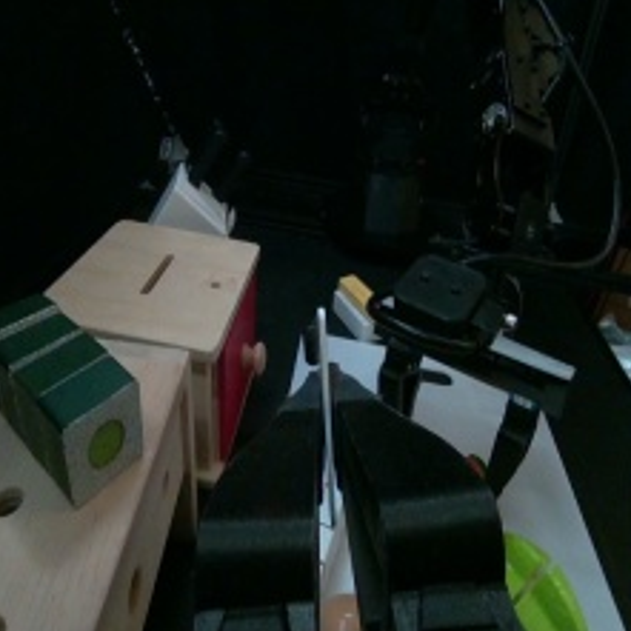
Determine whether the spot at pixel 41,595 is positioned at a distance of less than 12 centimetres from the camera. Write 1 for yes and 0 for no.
0

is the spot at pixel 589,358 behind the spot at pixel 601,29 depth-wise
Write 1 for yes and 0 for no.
0

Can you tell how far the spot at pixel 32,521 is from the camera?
19.4 centimetres.

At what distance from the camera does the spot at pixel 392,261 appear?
71.3 centimetres.

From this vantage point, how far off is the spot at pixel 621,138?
81.0 centimetres.

